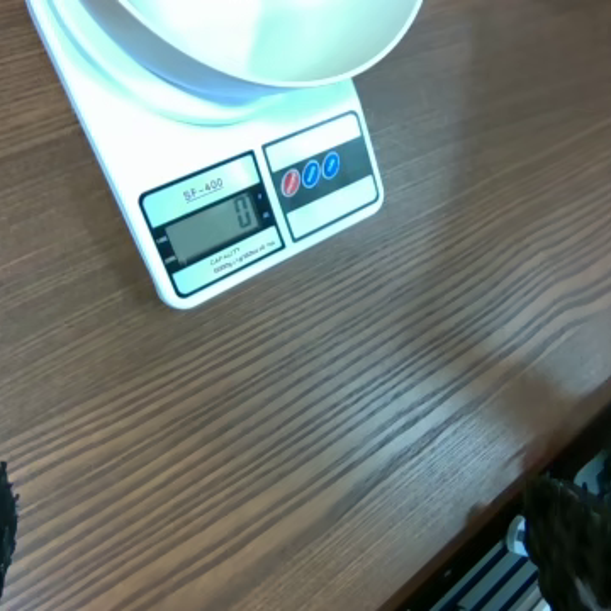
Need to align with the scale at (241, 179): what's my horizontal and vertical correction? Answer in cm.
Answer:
2.1 left, 0.7 up
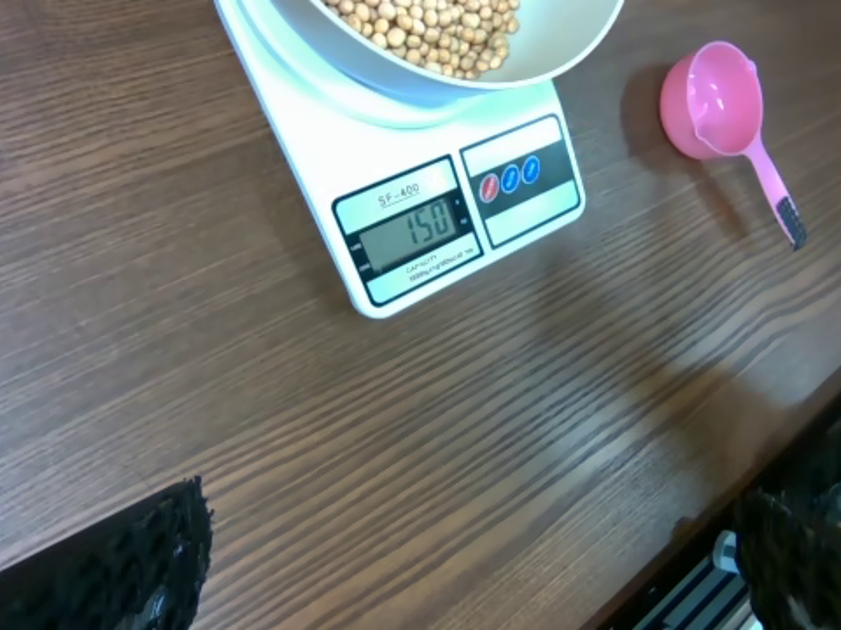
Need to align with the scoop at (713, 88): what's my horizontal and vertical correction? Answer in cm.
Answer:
15.5 right, 4.2 up
